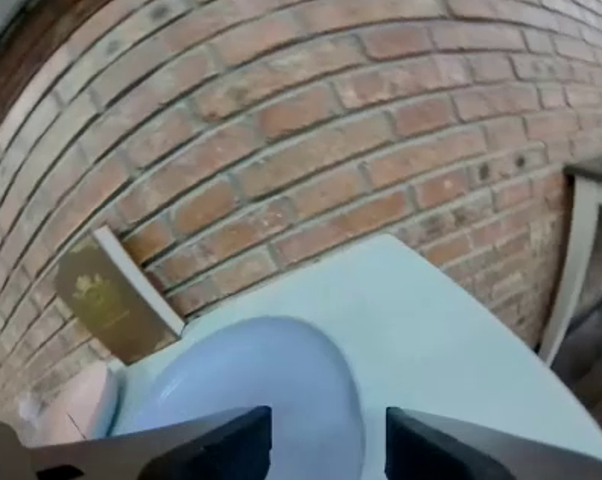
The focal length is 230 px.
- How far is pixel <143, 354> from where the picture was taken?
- It's 13 in away.
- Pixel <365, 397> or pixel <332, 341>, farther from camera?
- The more distant is pixel <332, 341>.
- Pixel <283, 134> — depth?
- 13 in from the camera.
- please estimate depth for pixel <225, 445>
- Pixel <225, 445> sits about 2 in away.
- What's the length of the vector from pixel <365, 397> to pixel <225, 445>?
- approx 5 in
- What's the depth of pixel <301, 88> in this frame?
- About 12 in.
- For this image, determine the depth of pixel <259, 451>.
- Depth: 3 in.
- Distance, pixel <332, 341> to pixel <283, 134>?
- That's roughly 11 in.
